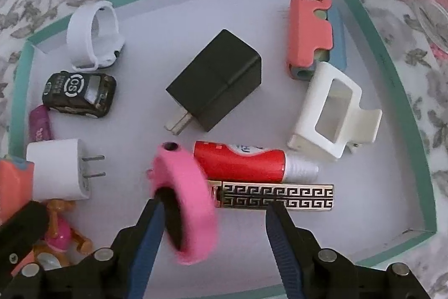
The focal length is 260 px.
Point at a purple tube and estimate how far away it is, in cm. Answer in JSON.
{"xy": [40, 123], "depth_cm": 18.3}
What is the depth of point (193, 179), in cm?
12.3
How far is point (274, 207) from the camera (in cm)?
10.8
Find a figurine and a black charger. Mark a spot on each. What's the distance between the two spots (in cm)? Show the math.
Figurine: pixel (59, 237), depth ≈ 14.4 cm
Black charger: pixel (216, 81), depth ≈ 13.7 cm
Offset in the image plane ≈ 14.4 cm
Depth offset = 14.4 − 13.7 = 0.7 cm
Distance = √(offset in the image plane² + depth offset²) = √(14.4² + 0.7²) = 14.4 cm
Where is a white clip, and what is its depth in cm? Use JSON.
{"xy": [334, 111], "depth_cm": 14.3}
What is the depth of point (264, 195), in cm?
13.7
